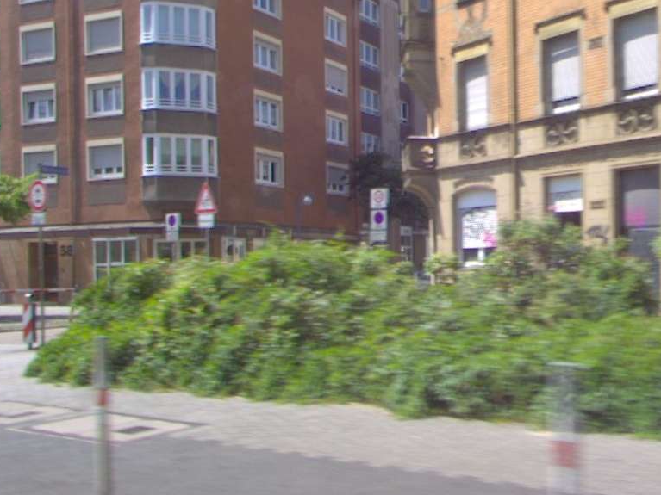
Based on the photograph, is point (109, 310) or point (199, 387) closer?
point (199, 387)

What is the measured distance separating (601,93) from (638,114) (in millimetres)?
1221

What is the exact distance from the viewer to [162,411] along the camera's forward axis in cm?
912

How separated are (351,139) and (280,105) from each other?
641 cm

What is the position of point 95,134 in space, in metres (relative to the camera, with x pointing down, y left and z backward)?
(-4.78, 10.10, -40.83)

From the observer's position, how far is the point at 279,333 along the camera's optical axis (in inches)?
399

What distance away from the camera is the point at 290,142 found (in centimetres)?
4436

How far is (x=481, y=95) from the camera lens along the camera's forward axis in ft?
73.8

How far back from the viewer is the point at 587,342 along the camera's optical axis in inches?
325

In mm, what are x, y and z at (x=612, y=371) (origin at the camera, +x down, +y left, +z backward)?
(1047, -2446, -7068)

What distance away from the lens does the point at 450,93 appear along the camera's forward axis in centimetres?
2334

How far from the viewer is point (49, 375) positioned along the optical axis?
1199cm

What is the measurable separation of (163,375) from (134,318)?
267 cm

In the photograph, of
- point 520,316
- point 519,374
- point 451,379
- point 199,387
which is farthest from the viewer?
point 199,387

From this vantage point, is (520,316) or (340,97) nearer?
(520,316)

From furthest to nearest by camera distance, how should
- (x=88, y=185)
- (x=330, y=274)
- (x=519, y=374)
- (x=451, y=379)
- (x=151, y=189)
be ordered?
1. (x=88, y=185)
2. (x=151, y=189)
3. (x=330, y=274)
4. (x=451, y=379)
5. (x=519, y=374)

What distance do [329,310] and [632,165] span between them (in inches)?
412

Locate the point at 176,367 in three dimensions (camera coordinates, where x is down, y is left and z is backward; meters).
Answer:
(1.37, 1.76, -10.63)

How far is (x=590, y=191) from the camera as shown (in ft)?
62.3

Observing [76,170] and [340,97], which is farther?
[340,97]

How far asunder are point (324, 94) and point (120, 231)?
1429 cm

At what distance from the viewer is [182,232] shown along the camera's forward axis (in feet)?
122

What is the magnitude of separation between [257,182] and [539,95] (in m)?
23.1
